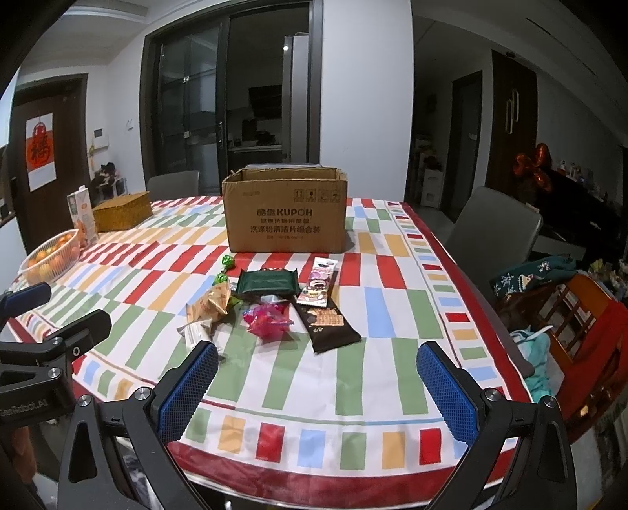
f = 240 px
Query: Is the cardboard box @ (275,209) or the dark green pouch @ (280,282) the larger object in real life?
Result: cardboard box
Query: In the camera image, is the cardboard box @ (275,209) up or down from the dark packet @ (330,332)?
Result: up
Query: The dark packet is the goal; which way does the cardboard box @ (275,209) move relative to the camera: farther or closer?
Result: closer
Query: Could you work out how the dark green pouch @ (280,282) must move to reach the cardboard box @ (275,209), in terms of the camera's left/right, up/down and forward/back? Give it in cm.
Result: left 2.2, up 13.0 and forward 8.1
